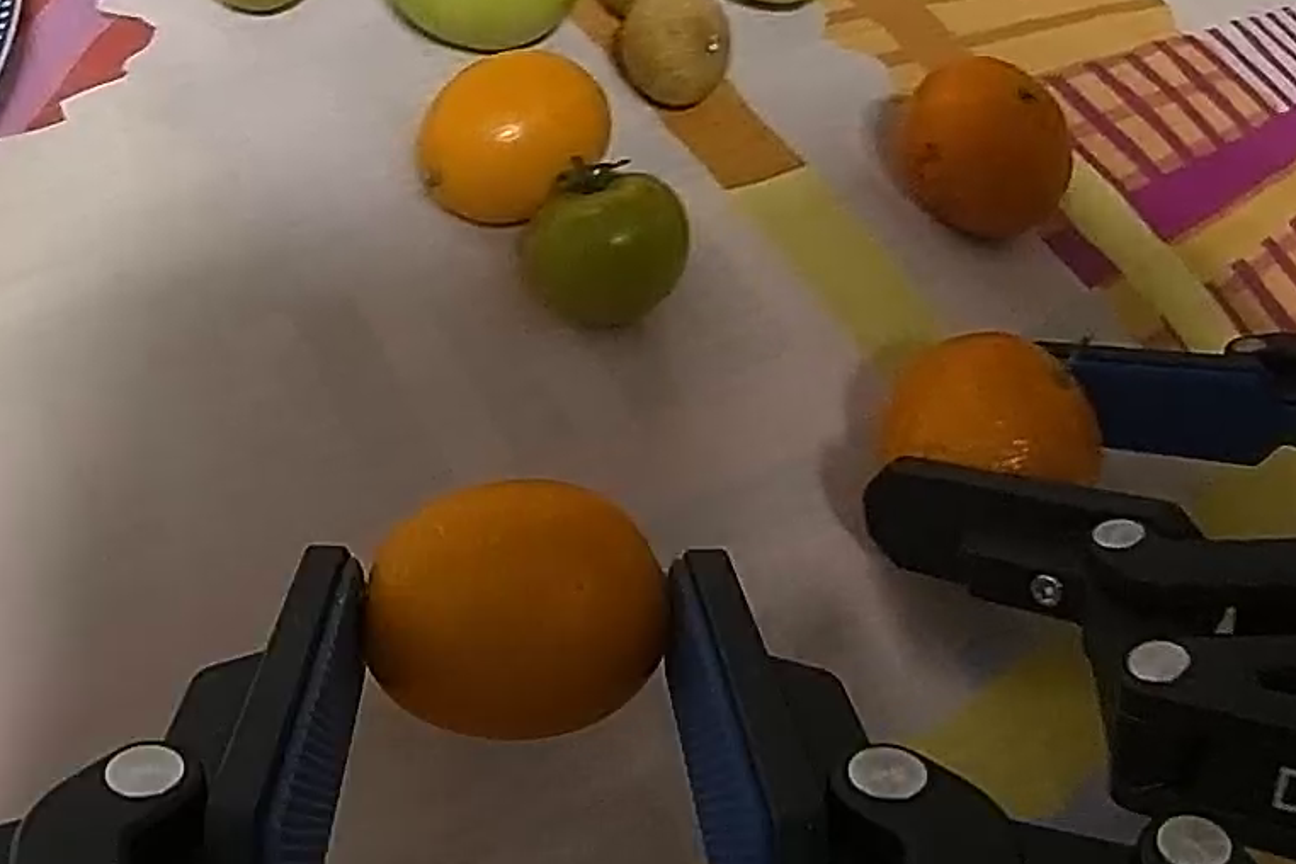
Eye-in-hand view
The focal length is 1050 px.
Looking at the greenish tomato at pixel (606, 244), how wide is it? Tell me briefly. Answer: I'd estimate 0.028 meters.
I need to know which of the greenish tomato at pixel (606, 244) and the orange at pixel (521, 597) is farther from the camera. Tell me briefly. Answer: Looks like the greenish tomato.
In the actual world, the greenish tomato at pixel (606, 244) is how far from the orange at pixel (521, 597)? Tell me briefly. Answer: I get 0.085 meters.
